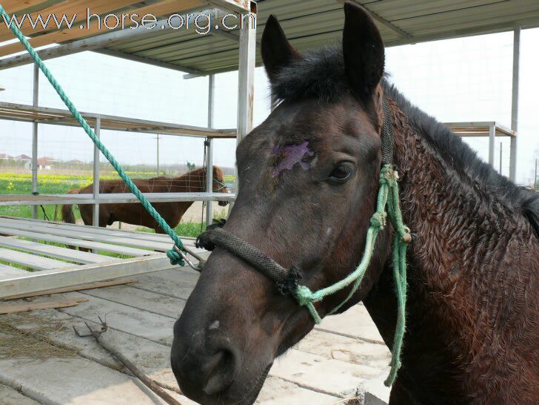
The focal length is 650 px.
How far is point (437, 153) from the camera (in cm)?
206.1
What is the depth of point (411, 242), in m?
1.94
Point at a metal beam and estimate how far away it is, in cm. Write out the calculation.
Position in the image: (245, 84)
Endpoints: (236, 192), (249, 18)
Apparent size = sqrt((249 - 236)^2 + (192 - 18)^2) = 174 px
Actual size ≈ 72.4 cm
Depth = focal length * actual size / apparent size = 650 * 72.4 / 174 = 270.5 cm
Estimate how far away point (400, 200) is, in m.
1.94
